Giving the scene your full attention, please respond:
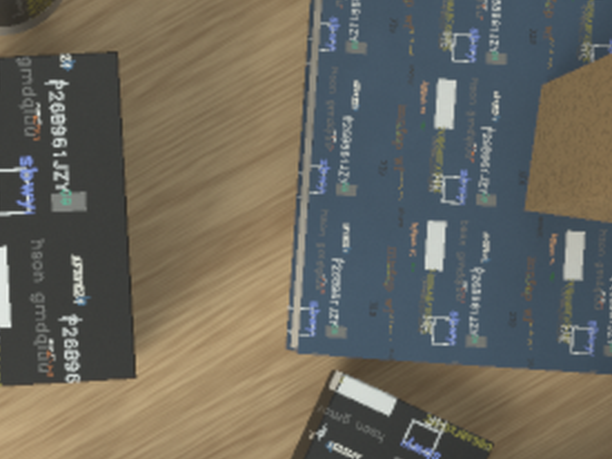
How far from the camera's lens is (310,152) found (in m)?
0.463

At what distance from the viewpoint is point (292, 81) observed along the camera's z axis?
0.478 metres

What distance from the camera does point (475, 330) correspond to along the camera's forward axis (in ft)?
1.504

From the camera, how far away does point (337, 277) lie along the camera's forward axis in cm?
44.9

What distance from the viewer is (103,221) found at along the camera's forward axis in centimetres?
38.1
